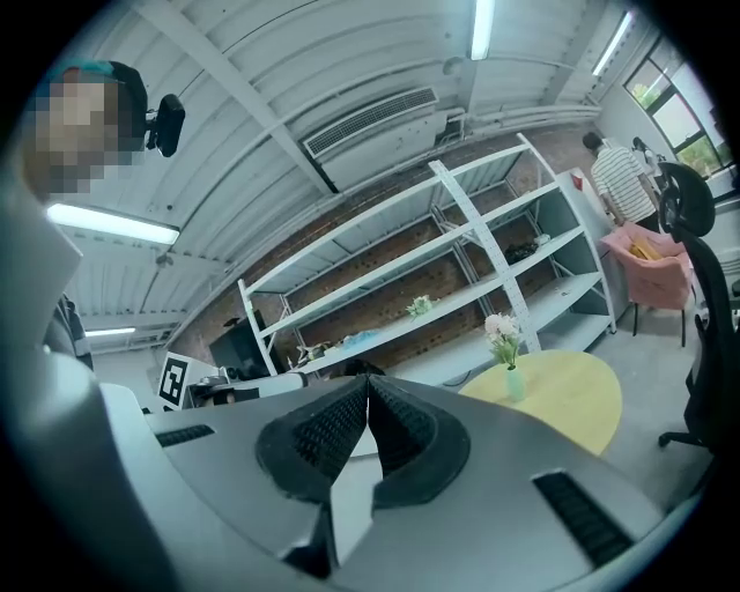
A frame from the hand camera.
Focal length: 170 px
I need to know which of the surface at (445, 352) and the surface at (423, 263) is farther from the camera. Format: JSON
Answer: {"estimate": "surface at (423, 263)"}
Tell me how far into the scene the surface at (509, 197) sits, measured from the camera. Use metres. Format: JSON
Answer: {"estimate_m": 1.55}
Estimate the distance from the camera to the surface at (396, 236). Use metres. Format: JSON
Answer: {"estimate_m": 1.80}
checking depth order, the surface at (335, 295) or the surface at (298, 219) nearer the camera? Format: JSON
Answer: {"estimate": "surface at (335, 295)"}
How much distance separates the camera from the surface at (265, 349) in metres? Format: JSON
Answer: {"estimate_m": 1.36}
what's the real distance the surface at (509, 197) to the surface at (335, 295)
Use metres. Format: JSON
Answer: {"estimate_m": 2.18}
